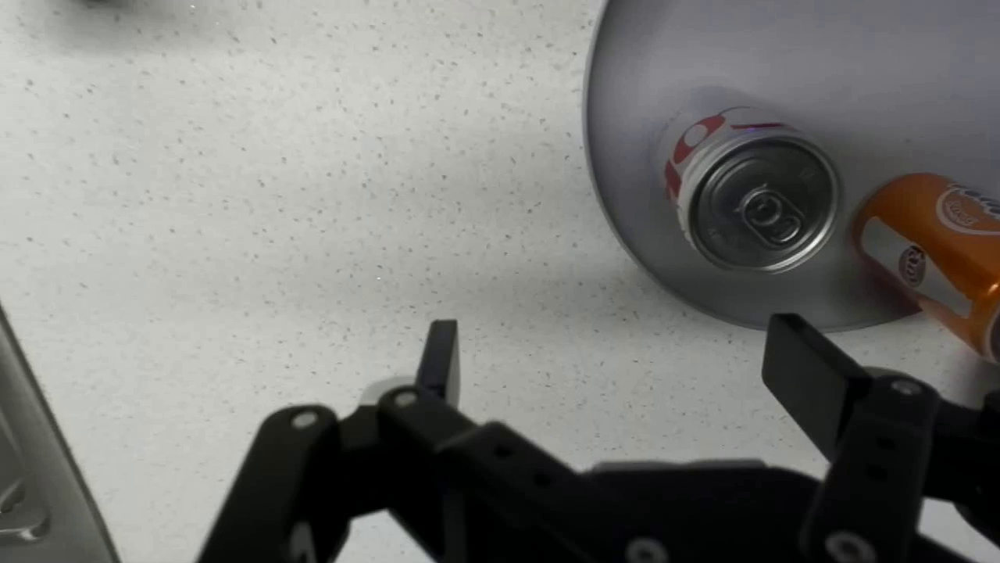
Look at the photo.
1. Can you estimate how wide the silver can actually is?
about 5.3 cm
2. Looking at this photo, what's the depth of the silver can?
about 20.7 cm
